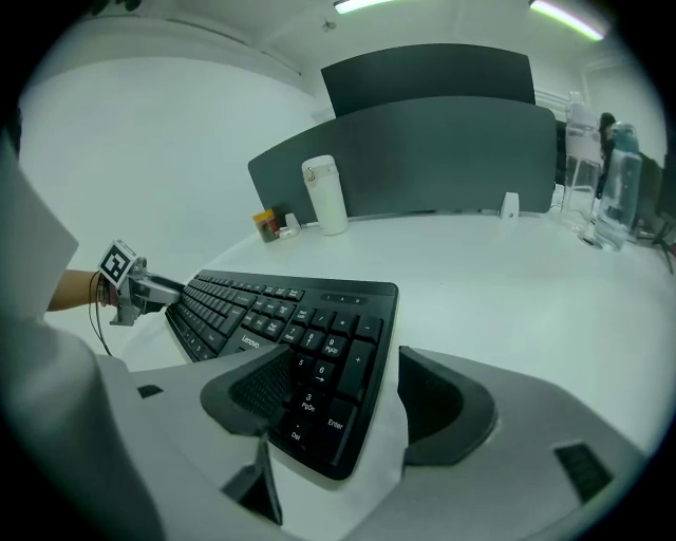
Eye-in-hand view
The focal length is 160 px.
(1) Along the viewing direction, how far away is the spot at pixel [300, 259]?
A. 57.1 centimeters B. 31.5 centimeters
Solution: B. 31.5 centimeters
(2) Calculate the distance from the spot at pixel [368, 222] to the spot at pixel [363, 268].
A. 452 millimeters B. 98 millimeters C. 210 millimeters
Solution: C. 210 millimeters
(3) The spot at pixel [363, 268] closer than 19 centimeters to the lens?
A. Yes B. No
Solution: B. No
